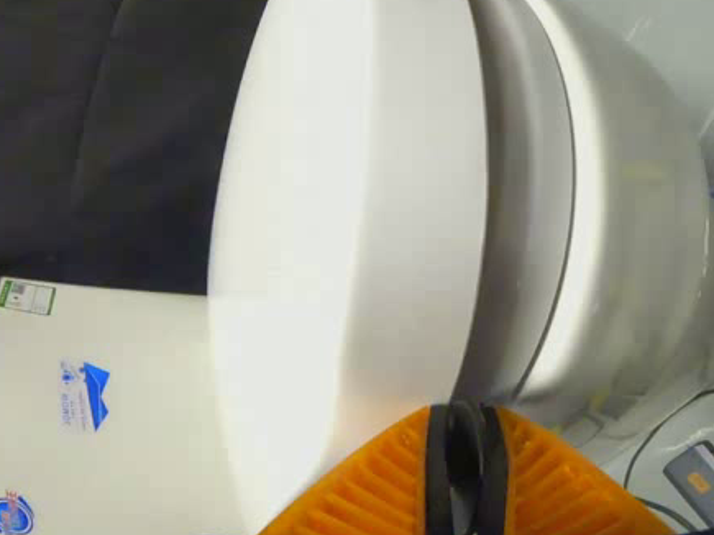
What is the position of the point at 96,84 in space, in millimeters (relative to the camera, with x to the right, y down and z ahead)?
(-440, -313, 755)

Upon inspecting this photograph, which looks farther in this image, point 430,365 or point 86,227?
point 86,227

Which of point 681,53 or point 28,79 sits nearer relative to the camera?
point 681,53

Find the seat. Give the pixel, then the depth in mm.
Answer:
(530, 189), 148 mm

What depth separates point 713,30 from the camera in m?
0.440

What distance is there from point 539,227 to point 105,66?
0.820m

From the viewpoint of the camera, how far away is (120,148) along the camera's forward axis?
866mm

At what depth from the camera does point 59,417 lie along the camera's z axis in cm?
42.4

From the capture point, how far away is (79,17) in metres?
0.655

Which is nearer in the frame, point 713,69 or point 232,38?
point 713,69

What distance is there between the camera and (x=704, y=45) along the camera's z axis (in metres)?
0.454

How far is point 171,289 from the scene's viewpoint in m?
1.190

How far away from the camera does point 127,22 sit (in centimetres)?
68.8

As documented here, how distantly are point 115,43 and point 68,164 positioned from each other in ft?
0.897

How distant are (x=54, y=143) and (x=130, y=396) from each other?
1.971 feet

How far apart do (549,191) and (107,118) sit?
0.857 meters

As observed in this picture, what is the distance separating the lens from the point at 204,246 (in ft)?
3.654

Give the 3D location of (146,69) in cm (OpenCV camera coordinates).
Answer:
(-35.2, -34.1, 76.3)

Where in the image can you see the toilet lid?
(345, 205)
